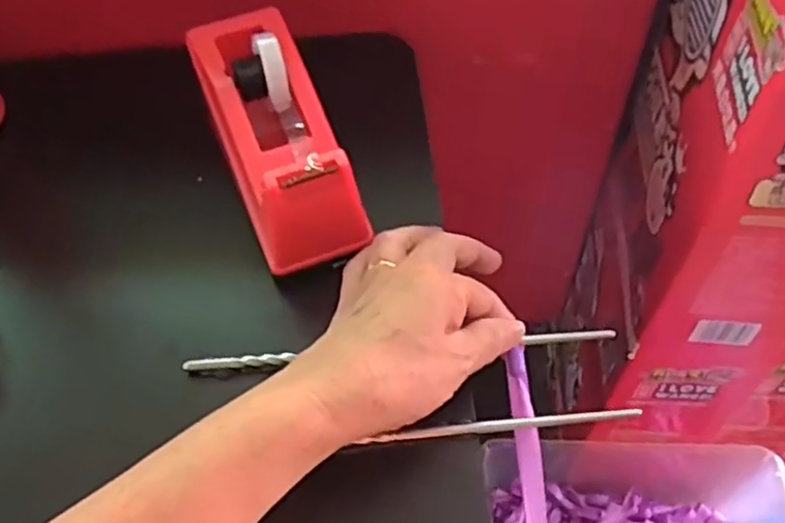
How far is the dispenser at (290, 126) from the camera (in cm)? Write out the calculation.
Edges: (233, 16), (327, 261)
Physical span ≈ 14.8 cm
Span in the image = √((327 - 233)² + (261 - 16)²) = 262 px
Focal length ≈ 700 px
Depth = focal length × physical span / span in the image = 700 × 14.8 / 262 = 39.5 cm
